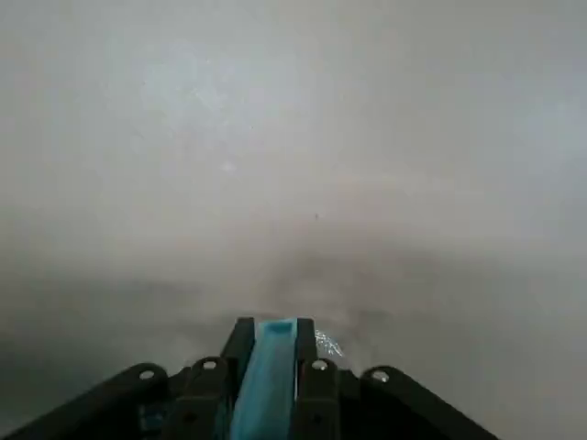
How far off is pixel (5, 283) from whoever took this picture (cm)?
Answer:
29.8 centimeters
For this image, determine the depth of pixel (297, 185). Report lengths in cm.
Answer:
27.2 centimeters
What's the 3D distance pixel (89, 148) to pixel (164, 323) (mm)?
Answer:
153 millimeters
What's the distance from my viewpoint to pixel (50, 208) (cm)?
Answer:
28.7 centimeters
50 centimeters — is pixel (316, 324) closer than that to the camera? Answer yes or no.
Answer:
Yes
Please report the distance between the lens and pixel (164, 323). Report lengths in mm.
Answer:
293 millimeters
